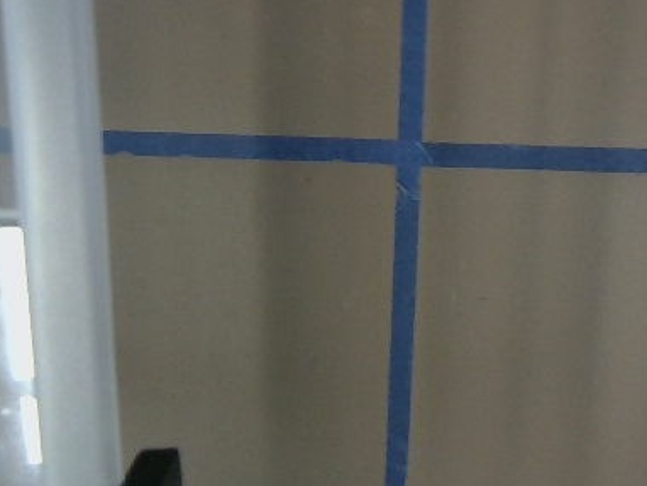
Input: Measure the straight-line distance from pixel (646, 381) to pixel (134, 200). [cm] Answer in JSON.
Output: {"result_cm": 22.8}
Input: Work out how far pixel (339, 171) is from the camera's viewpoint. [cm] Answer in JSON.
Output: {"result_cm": 31.8}
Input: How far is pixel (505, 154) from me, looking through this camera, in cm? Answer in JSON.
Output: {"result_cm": 31.1}
